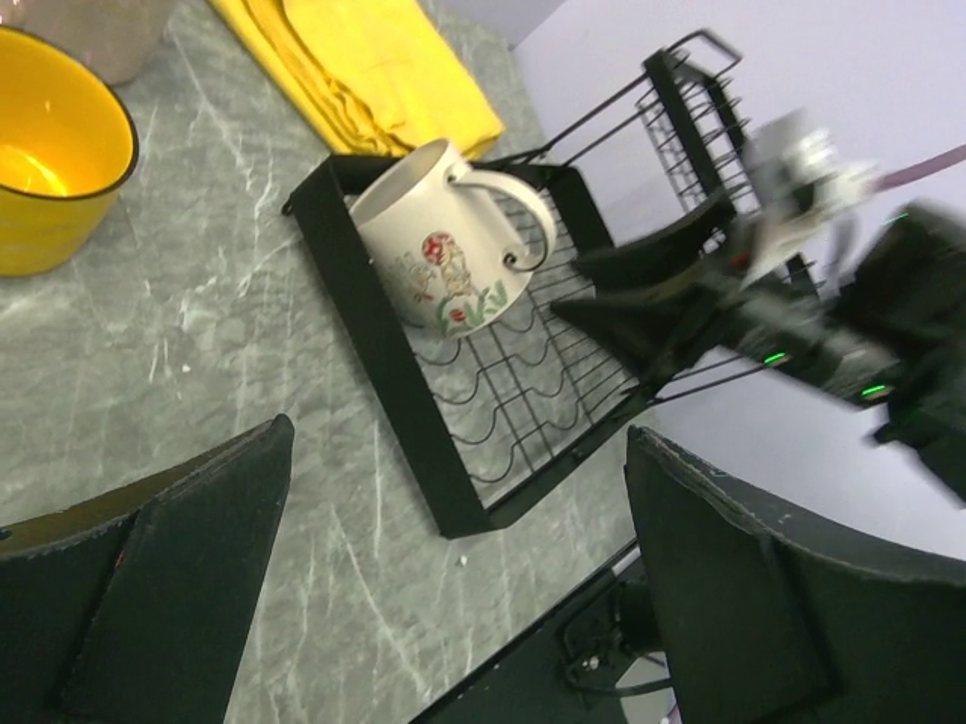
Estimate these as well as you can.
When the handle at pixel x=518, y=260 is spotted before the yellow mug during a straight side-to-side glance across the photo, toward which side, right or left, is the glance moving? left
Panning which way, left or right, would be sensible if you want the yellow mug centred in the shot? left
